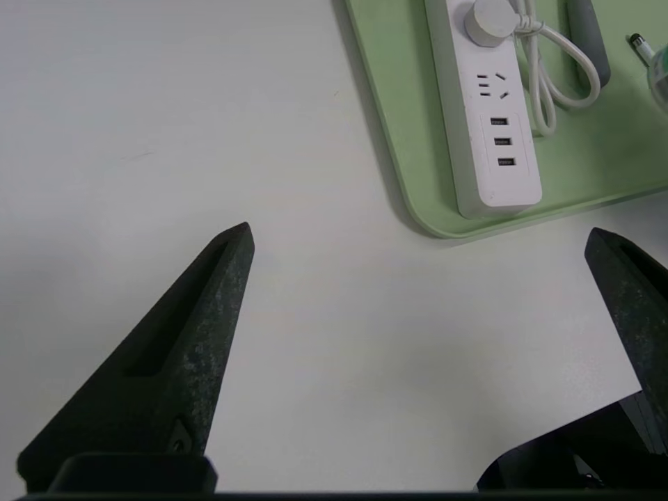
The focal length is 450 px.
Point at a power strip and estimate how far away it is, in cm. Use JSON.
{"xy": [478, 70], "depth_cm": 29.5}
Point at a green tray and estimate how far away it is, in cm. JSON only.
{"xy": [623, 152], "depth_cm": 36.2}
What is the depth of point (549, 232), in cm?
32.9
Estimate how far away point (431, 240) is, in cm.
30.1
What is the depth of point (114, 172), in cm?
25.0
